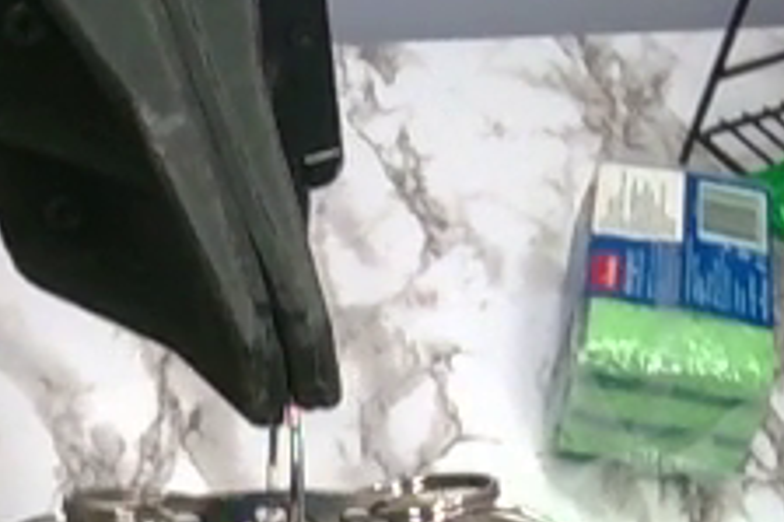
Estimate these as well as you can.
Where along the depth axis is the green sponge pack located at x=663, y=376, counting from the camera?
51.9 cm.
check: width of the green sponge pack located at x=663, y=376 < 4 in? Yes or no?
Yes.
